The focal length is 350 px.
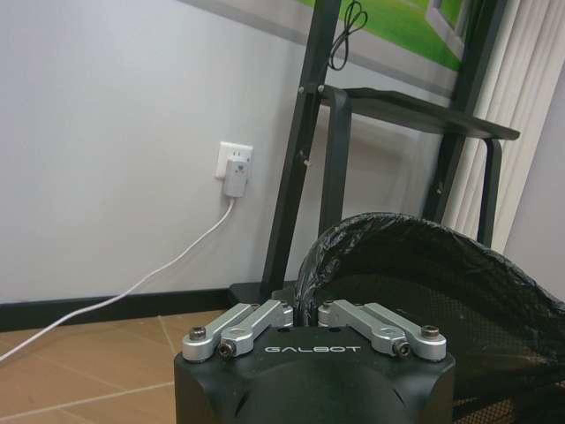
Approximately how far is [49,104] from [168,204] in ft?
0.934

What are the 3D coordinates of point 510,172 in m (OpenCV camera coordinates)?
(0.774, -0.152, 1.173)

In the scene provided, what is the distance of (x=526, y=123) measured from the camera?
1138mm

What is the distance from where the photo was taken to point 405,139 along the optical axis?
1094 millimetres

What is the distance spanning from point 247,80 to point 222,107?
86 mm

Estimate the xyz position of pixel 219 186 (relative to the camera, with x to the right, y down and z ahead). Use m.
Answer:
(-0.150, -0.072, 0.825)

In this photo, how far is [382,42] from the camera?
941mm

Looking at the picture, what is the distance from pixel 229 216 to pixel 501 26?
93.7 cm

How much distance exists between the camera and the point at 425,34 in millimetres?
1008

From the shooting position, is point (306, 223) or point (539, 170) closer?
point (306, 223)

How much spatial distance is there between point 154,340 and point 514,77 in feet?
4.037

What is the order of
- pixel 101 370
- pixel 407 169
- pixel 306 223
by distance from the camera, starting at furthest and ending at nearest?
pixel 407 169 > pixel 306 223 > pixel 101 370

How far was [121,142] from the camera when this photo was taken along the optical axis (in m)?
0.694

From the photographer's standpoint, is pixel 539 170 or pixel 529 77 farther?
pixel 539 170

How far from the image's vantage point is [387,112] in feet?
2.545

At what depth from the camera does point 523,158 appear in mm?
1190

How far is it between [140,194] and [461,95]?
2.988 feet

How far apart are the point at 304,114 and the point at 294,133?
46mm

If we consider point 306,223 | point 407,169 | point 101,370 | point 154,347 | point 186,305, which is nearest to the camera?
point 101,370

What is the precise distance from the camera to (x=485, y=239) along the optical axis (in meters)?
0.908

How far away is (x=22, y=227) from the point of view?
652mm

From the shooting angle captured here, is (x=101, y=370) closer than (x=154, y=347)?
Yes

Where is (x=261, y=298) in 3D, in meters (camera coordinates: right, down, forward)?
(-0.051, 0.194, 0.840)
